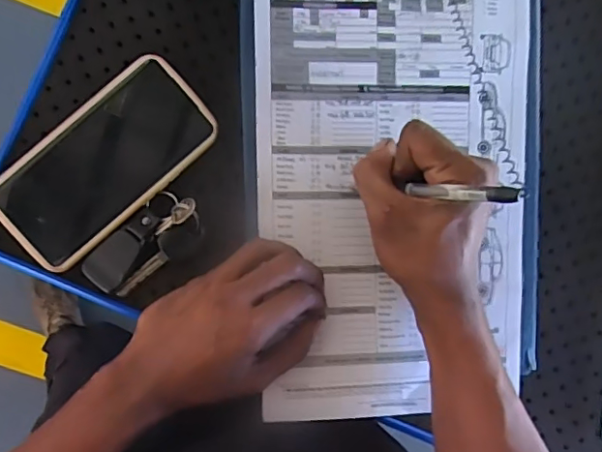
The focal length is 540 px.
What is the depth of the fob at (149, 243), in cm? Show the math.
Endpoints: (94, 286), (194, 200)
Real span ≈ 9.8 cm
Span in the image = √((194 − 94)² + (286 − 200)²) = 132 px
Depth = focal length × real span ÷ span in the image = 540 × 9.8 ÷ 132 = 40.1 cm
